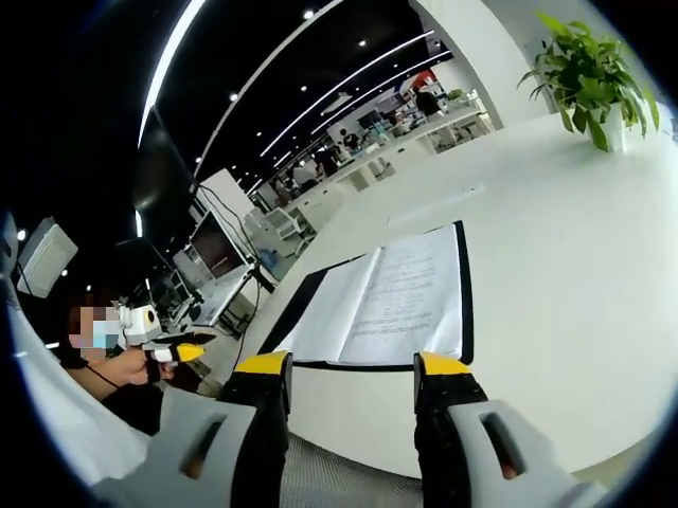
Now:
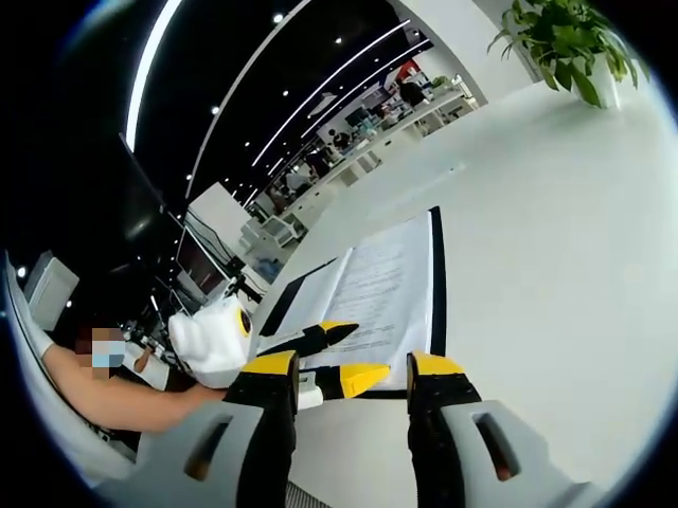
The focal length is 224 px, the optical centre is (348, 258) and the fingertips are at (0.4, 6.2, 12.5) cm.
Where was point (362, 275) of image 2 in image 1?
[395, 272]
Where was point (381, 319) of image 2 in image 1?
[418, 308]
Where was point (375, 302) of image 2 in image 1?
[410, 294]
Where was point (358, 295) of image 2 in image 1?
[393, 288]
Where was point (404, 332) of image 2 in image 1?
[440, 319]
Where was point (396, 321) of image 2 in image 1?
[433, 309]
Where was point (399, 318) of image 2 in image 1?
[436, 307]
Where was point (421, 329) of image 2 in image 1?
[455, 317]
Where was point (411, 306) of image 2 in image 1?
[445, 299]
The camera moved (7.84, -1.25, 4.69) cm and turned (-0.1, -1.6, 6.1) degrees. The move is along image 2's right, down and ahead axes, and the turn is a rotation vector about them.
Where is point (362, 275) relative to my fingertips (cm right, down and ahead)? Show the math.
Match in image 1: (395, 272)
Lens distortion: small
Without the rotation = (395, 272) rotated by (0.1, 1.6, -6.1) degrees = (403, 266)
Shift in x = 403 - 362 = 41 px
Pixels from centre = 403 - 348 = 55 px
Depth = (focal length * move right - pixels from centre * move ahead) / shift = (224 * 7.84 - 55 * 4.69) / 41 = (1756.16 - 257.95) / 41 = 1498.21 / 41 = 36.5 cm
Right of the camera = (x - centre x) * depth / focal length = (362 - 348) * 36.5 / 224 = 2.3 cm
Down from the camera = (y - centre y) * depth / focal length = (275 - 258) * 36.5 / 224 = 2.8 cm
From the fingertips = (right, down, depth) - fingertips = (2.3, 2.8, 36.5) - (0.4, 6.2, 12.5) = (1.9, -3.4, 24.0) cm
Between the fingers? no
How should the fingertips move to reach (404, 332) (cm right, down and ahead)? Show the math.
Match in image 1: (440, 319)
Lens distortion: too large to triangulate
Depth by eye: about 21.5 cm
Right of the camera: about 5.7 cm
Down from the camera: about 7.6 cm
From the fingertips = (right, down, depth) - fingertips = (5.7, 7.6, 21.5) - (0.4, 6.2, 12.5) = (5.3, 1.4, 9.0) cm
Between the fingers? no
